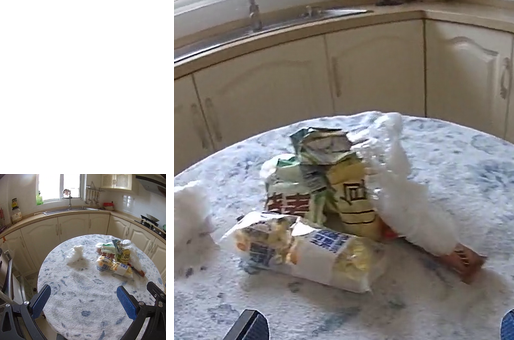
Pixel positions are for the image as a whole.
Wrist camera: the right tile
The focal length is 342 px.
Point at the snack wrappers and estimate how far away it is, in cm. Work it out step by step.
Pixel: (307, 250)
Edges: (299, 278), (309, 224)
Size in the image = √((309 - 299)² + (278 - 224)²) = 55 px
Real size ≈ 4.2 cm
Distance from the camera = focal length · real size / size in the image = 342 · 4.2 / 55 = 26.1 cm
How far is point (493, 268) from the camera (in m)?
0.257
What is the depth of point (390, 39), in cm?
108.2
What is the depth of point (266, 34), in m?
0.860
